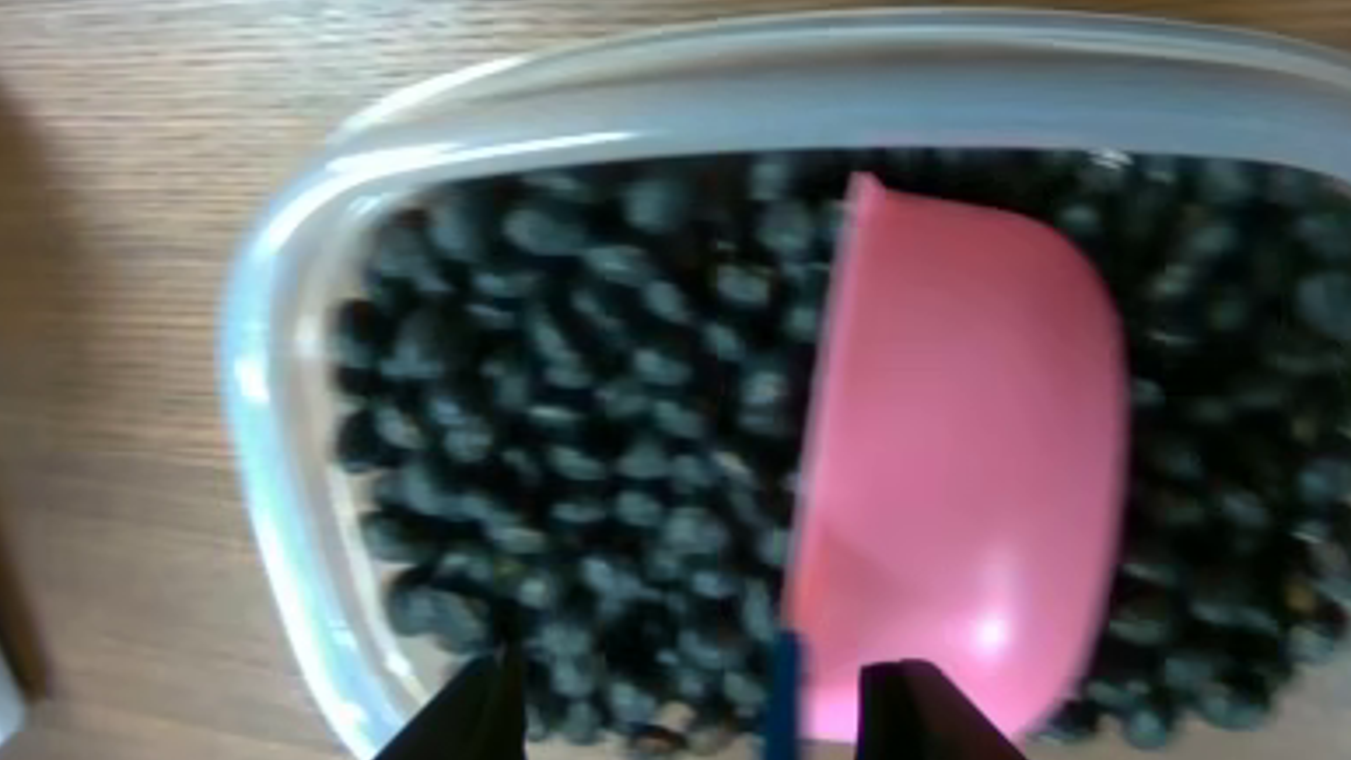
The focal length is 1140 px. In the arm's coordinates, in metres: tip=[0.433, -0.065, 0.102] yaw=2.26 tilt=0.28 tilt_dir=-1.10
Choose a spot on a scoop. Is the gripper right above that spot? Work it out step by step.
Scoop: at (971, 295)
Where the gripper would land: (829, 407)
Gap right in the picture ≈ 0.017 m
Gap up in the picture ≈ 0.019 m
Picture right, in the arm's axes = (cos(yaw), sin(yaw)) = (cos(2.26), sin(2.26)) = (-0.636, 0.772)
Picture up, in the arm's axes = (-sin(yaw), cos(yaw)) = (-0.772, -0.636)
Move = gap right × picture right + gap up × picture up = 0.017 × (-0.636, 0.772) + 0.019 × (-0.772, -0.636) = (-0.025, 0.001) m
Goal = tip + move = (0.433, -0.065) + (-0.025, 0.001) = (0.408, -0.064) m
Length of the move = √((-0.025)² + 0.001²) = 0.025 m
Lined up (within 0.02 m)? 0.025 ≥ 0.02, so no
